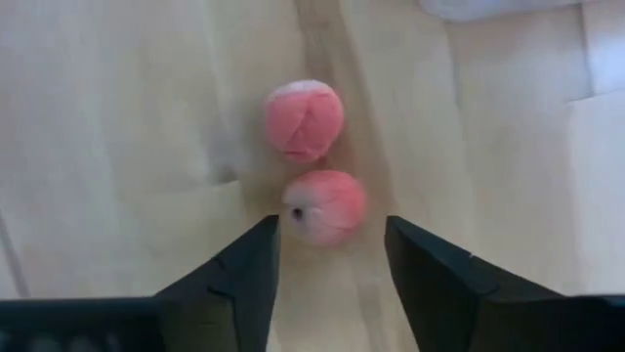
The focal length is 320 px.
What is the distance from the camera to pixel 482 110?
0.405ft

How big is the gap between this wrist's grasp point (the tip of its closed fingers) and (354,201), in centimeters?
1.1

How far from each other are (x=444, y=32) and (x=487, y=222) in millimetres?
76

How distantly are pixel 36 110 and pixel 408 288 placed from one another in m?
0.137

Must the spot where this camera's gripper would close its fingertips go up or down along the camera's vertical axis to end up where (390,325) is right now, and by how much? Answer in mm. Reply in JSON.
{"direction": "down", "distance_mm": 42}

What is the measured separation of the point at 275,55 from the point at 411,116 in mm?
56

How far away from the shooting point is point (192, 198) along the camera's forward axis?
11.7cm

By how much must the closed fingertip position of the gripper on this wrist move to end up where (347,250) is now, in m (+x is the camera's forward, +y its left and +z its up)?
(0.015, -0.003, -0.011)

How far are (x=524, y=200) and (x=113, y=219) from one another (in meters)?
0.160

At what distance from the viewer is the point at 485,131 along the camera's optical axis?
0.408 feet

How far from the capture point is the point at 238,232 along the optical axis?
12.0cm

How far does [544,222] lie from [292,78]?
0.118 metres

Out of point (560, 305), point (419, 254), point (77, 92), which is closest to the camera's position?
point (560, 305)

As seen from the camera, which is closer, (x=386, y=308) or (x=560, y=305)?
(x=560, y=305)

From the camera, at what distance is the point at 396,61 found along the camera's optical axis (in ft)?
0.390

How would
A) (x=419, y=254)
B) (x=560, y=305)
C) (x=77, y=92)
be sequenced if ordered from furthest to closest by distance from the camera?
(x=77, y=92) → (x=419, y=254) → (x=560, y=305)

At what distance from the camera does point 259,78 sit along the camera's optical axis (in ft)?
0.378

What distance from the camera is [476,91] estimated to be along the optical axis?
0.402ft

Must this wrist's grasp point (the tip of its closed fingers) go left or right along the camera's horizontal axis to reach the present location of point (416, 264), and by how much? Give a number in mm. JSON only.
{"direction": "right", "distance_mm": 17}

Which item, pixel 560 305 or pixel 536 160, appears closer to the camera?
pixel 560 305

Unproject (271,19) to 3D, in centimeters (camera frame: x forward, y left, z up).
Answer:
(11.4, 1.5, 5.6)

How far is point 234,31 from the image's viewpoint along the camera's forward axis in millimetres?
113

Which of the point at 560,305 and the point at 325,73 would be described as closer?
the point at 560,305

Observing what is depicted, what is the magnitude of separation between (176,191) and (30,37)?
2.78 inches

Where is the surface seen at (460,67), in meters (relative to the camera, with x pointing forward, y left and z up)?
(0.121, -0.057, 0.041)

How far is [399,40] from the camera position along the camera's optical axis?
0.118 meters

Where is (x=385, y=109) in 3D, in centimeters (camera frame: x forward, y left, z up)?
(12.0, -2.7, 2.5)
